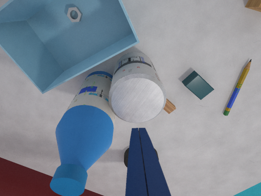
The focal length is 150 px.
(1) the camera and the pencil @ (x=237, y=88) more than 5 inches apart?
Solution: Yes.
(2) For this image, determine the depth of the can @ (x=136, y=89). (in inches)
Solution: Approx. 7.1 inches.
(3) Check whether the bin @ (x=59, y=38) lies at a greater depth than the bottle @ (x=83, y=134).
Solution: Yes.
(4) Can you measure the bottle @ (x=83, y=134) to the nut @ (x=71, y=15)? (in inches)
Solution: Approx. 7.2 inches.
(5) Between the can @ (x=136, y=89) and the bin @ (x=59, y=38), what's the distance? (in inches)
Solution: Approx. 6.7 inches.
